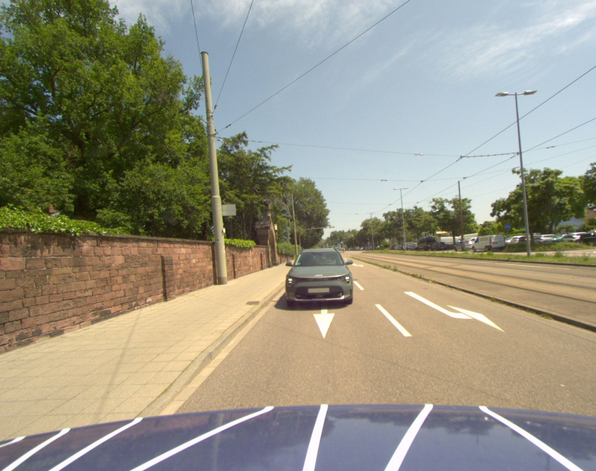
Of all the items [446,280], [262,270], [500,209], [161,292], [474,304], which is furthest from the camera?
[500,209]

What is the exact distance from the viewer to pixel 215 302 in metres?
9.79

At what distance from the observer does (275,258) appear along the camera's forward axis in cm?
3137

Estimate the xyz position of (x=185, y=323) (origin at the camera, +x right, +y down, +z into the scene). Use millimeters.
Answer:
(-2510, 2007, 7194)

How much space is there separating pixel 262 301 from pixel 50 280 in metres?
5.04

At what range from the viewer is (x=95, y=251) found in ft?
24.0

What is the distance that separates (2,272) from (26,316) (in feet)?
2.75

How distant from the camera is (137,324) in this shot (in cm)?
735

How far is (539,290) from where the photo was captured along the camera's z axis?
8748mm

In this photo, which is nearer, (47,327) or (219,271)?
(47,327)

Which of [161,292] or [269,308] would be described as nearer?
[269,308]

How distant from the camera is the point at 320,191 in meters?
67.2

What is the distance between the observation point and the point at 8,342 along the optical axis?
5.26m

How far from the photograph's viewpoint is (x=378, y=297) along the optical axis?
9.88 metres

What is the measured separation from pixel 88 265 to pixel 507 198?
4060cm

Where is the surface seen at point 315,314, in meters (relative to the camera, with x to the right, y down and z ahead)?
(0.48, 2.01, 7.77)

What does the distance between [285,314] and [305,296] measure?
83 centimetres

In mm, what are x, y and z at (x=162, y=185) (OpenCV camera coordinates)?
(-8106, -2986, 19857)

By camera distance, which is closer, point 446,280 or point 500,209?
point 446,280

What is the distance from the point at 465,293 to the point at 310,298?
5.38 metres

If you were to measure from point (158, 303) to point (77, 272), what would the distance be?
10.5ft

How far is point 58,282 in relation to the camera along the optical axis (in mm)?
6288

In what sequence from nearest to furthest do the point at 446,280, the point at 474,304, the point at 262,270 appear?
the point at 474,304
the point at 446,280
the point at 262,270
